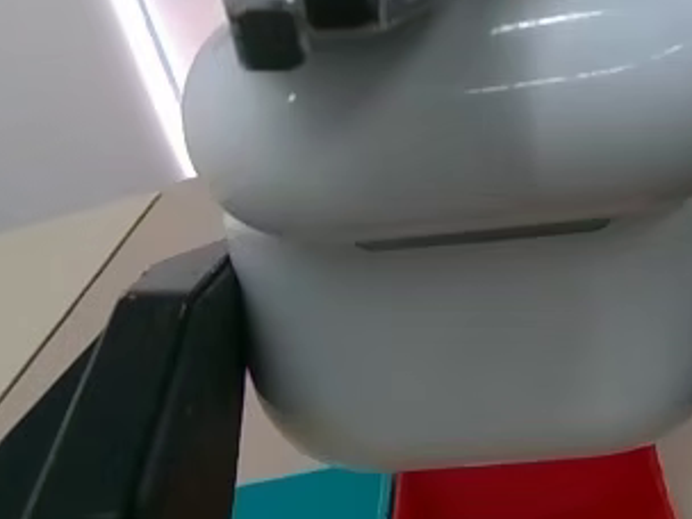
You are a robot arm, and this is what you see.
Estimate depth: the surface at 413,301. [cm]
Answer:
8.5
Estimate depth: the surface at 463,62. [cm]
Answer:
7.1
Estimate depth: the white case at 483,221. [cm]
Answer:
7.6
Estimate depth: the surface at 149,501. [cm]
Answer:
6.3
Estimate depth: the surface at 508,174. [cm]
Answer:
7.1
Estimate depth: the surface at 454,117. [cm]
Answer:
7.1
